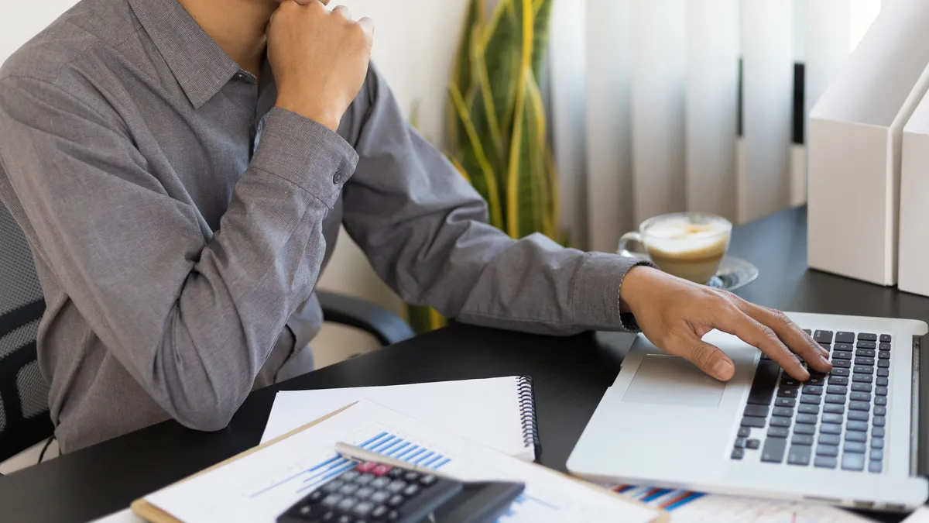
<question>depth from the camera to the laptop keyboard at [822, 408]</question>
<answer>90.9 cm</answer>
